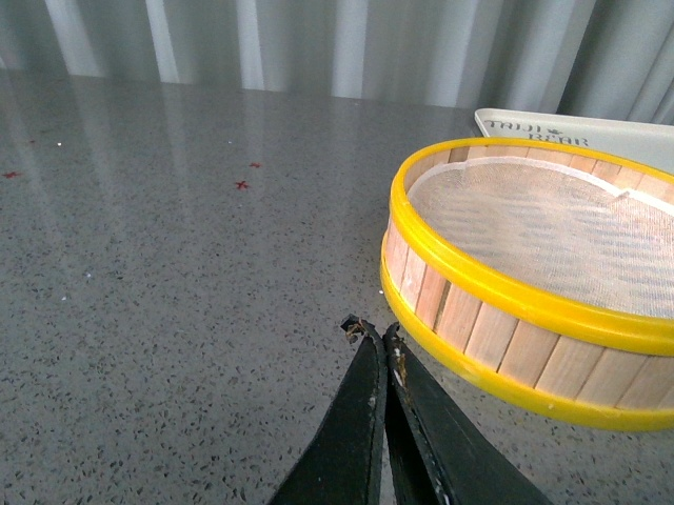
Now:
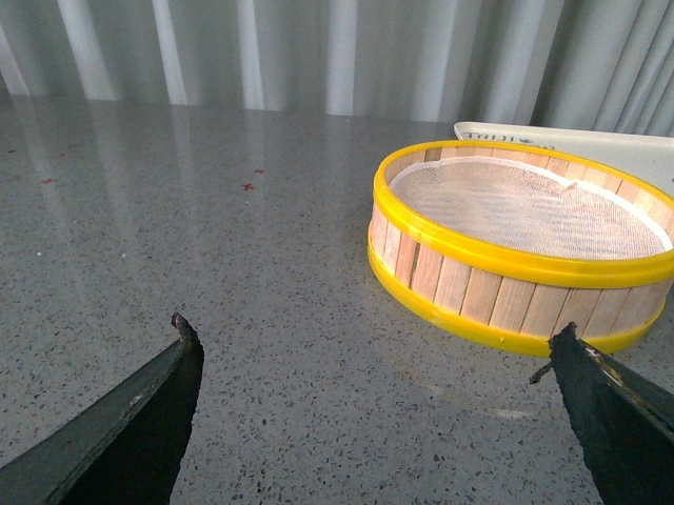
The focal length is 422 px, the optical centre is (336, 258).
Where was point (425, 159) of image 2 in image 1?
[450, 160]
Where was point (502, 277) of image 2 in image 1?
[560, 336]
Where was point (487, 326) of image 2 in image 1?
[532, 389]
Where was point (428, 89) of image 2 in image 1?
[445, 71]
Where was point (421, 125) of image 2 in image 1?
[438, 111]
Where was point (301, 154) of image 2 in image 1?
[304, 144]
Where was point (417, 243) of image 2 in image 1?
[447, 281]
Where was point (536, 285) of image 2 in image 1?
[605, 349]
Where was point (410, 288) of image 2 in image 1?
[434, 332]
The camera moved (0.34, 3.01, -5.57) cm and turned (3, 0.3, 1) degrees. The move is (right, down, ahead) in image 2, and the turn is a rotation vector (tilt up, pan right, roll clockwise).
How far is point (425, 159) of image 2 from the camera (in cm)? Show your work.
In image 1: (450, 160)
Lens distortion: small
With the camera's turn undone = (450, 160) rotated by (-3, -0.3, -1) degrees = (445, 181)
Shift in y = 181 - 159 = 22 px
Pixels from centre = 181 - 258 = -77 px
Depth = (focal length × move down - pixels from centre × move ahead) / shift = (422 × 3.01 - (-77) × (-5.57)) / 22 = (1270.22 - 428.89) / 22 = 841.33 / 22 = 38.2 cm
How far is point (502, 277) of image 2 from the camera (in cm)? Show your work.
In image 1: (560, 336)
Lens distortion: small
With the camera's turn undone = (560, 336) rotated by (-3, -0.3, -1) degrees = (561, 355)
Shift in y = 355 - 277 = 78 px
Pixels from centre = 355 - 258 = 97 px
Depth = (focal length × move down - pixels from centre × move ahead) / shift = (422 × 3.01 - 97 × (-5.57)) / 78 = (1270.22 - (-540.29)) / 78 = 1810.51 / 78 = 23.2 cm
